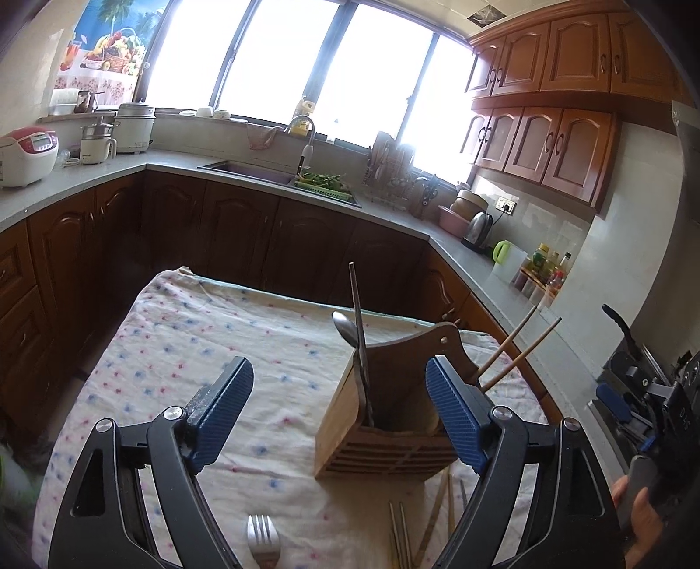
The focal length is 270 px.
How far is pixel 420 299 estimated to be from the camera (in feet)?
3.836

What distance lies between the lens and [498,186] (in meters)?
1.496

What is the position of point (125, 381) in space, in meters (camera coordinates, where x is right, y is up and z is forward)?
(-0.252, -0.112, 0.235)

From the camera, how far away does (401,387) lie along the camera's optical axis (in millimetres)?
240

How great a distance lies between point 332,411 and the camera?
0.245 meters

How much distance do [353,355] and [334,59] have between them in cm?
194.8

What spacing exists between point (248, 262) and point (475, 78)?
5.892ft

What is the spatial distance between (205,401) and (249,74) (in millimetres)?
2048

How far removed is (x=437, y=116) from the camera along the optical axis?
155.8 cm

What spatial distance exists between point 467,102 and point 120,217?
2.104 m

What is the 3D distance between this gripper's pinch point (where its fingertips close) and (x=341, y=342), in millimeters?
312

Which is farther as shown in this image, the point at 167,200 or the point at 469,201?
the point at 469,201

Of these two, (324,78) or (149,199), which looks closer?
(149,199)

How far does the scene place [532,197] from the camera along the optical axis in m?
1.182

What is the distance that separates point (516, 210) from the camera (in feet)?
4.265

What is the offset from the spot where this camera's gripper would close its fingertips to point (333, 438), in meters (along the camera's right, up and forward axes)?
(-0.003, -0.098, 0.082)

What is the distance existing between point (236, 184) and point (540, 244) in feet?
4.924

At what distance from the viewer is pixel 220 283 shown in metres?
0.459

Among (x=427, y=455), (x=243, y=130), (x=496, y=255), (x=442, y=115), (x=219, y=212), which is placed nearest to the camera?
(x=427, y=455)

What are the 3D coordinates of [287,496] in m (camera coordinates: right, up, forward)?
(-0.048, -0.206, 0.204)

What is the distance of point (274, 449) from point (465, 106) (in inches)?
82.53

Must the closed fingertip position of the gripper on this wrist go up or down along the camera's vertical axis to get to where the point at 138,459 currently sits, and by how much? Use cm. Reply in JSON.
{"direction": "down", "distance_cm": 2.0}

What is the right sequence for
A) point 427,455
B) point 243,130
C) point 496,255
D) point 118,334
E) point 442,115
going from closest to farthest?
point 427,455
point 118,334
point 496,255
point 243,130
point 442,115

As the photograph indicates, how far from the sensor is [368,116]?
155.6cm

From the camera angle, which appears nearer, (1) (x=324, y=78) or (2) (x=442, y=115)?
(1) (x=324, y=78)

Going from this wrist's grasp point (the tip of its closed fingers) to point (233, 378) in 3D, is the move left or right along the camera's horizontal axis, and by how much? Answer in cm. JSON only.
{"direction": "left", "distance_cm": 3.9}

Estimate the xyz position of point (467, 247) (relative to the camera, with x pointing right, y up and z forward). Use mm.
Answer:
(708, 214, 1340)
